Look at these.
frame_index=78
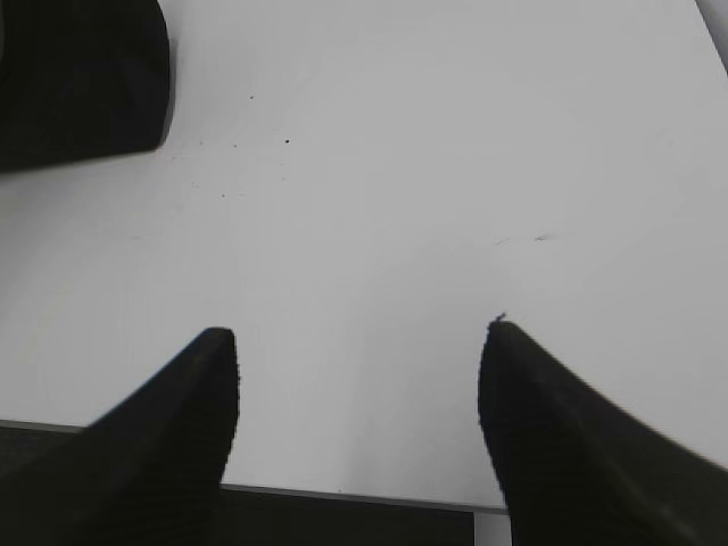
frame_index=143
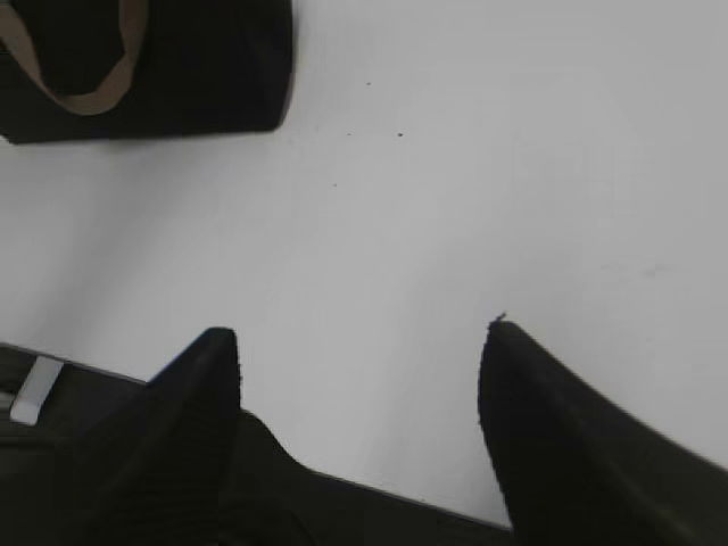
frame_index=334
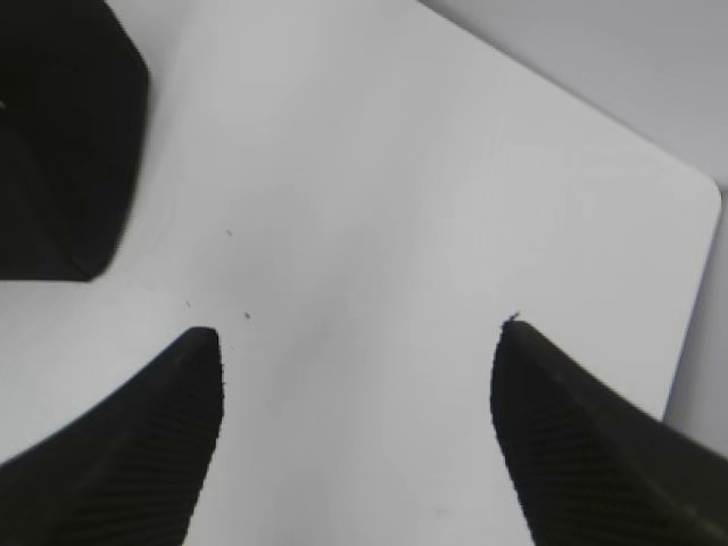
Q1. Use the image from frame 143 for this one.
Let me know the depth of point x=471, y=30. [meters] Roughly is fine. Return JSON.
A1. {"answer_m": 0.52}

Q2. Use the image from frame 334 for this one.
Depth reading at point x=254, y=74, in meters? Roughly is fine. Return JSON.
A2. {"answer_m": 0.42}

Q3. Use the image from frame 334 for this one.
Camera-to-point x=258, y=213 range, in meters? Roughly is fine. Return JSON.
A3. {"answer_m": 0.41}

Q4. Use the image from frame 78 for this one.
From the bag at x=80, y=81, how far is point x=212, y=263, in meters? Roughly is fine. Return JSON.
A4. {"answer_m": 0.16}

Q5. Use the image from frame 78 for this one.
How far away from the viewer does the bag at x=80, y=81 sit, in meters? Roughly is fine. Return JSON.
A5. {"answer_m": 0.40}

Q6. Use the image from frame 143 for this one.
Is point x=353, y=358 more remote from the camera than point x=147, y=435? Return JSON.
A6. {"answer": true}

